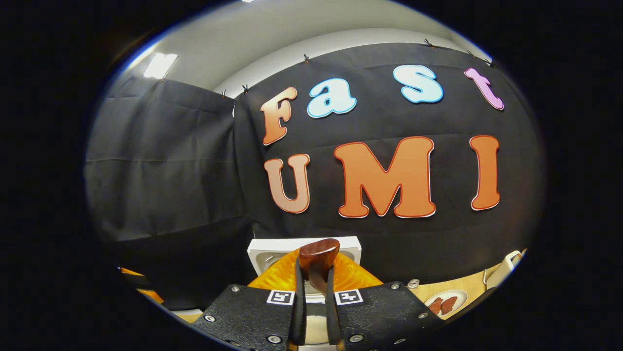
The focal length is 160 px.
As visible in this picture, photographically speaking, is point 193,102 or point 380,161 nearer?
point 380,161

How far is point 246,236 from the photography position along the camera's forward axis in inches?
34.65

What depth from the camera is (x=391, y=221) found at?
497 millimetres

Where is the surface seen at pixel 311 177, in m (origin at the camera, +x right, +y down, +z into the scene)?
(-0.004, -0.007, 0.664)

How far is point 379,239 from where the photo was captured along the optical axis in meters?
0.52

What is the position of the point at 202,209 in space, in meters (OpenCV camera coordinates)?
(-0.600, 0.189, 0.674)

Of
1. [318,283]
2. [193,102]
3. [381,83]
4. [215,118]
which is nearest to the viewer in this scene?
[318,283]

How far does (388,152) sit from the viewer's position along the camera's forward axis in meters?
0.49

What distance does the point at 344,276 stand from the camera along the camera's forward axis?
0.09 meters

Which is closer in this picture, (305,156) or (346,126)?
(346,126)

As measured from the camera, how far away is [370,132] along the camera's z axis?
0.52m

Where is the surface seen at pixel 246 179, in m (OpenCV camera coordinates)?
(-0.426, -0.001, 0.938)

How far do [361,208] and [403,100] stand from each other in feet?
1.65

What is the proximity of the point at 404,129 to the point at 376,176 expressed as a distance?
22.0 cm

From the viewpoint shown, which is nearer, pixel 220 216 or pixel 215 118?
pixel 220 216

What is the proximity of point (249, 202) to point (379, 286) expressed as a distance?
0.99 m

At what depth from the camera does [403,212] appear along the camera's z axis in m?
0.47

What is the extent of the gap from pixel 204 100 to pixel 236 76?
1.734 ft

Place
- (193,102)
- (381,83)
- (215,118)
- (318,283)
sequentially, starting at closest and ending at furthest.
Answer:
1. (318,283)
2. (381,83)
3. (193,102)
4. (215,118)

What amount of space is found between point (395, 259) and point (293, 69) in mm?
1217

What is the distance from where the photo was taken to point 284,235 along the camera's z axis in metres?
0.84

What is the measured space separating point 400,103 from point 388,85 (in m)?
0.11

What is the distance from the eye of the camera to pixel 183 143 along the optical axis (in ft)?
2.08
